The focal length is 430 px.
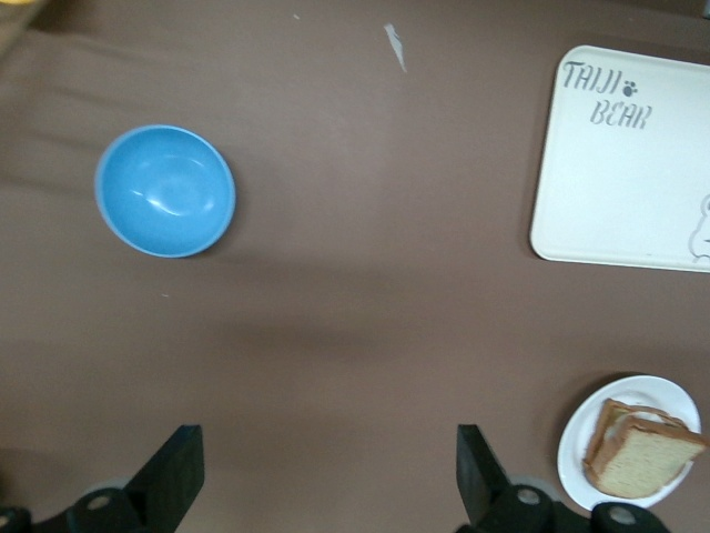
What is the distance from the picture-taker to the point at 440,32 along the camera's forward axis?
49.1 centimetres

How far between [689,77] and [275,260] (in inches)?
22.41

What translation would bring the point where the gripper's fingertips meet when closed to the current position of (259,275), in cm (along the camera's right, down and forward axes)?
(-10.9, -5.7, 35.1)

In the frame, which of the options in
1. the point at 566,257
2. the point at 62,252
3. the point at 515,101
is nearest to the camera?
the point at 62,252

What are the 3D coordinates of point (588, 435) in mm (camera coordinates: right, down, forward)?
(327, 233, 606)

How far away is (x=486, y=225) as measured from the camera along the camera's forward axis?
1.784ft

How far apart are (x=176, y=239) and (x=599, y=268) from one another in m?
0.538

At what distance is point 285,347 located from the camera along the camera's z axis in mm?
536

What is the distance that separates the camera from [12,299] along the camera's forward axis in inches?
18.95

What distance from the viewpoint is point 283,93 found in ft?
1.575

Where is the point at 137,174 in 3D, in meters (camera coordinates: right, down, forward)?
(-0.236, -0.103, 0.456)

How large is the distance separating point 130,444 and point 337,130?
0.462m

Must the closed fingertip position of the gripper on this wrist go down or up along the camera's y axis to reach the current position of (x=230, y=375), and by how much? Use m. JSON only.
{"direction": "down", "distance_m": 0.067}

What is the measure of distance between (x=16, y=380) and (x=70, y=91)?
33.5 centimetres

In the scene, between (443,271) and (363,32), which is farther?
(443,271)

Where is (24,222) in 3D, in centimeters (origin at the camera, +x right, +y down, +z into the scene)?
(-36.7, -5.4, 46.8)

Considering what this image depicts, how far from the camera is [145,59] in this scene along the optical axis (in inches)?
17.89

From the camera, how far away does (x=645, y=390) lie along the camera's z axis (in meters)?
0.601

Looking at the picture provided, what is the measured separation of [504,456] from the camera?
61.2 centimetres

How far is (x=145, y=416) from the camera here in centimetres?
52.8

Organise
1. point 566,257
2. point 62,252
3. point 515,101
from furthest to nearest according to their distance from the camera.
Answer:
point 566,257
point 515,101
point 62,252

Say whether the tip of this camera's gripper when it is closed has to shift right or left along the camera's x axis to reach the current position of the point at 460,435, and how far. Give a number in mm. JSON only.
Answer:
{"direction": "right", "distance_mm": 45}

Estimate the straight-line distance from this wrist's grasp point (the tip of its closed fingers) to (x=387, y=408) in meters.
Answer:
0.427

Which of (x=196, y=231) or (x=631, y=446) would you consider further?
(x=631, y=446)

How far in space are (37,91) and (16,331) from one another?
0.266m

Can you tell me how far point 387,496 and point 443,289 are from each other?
30.4 centimetres
